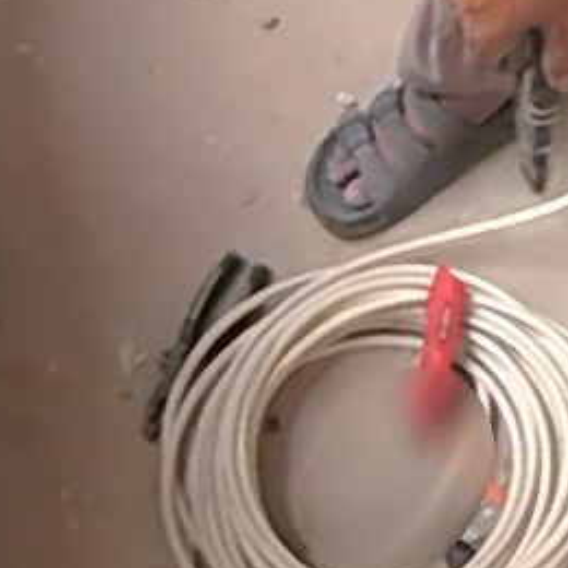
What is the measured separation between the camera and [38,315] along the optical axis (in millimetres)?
1229

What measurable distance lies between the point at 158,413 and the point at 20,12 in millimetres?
493

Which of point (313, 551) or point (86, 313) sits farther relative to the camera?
point (86, 313)

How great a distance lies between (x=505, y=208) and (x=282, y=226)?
0.713ft

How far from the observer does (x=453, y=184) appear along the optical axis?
123.4cm

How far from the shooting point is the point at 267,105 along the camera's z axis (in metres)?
1.288

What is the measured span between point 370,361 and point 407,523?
0.151 m

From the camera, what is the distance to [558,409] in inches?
42.76

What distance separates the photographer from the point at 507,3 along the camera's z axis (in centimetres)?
60.7

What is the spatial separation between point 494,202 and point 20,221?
1.543 feet

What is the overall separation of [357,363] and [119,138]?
350mm

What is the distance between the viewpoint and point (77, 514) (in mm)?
1130

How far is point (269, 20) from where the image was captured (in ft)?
4.354

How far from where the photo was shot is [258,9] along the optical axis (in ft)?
4.384

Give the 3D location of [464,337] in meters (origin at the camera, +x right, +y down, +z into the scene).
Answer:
(0.161, 0.048, 1.111)

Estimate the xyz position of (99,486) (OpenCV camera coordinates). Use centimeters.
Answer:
(-16.1, 17.8, 113.7)

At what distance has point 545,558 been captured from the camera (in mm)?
1026

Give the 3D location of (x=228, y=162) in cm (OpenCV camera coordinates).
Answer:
(-5.5, -12.2, 126.6)

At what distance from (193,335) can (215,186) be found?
0.166 metres
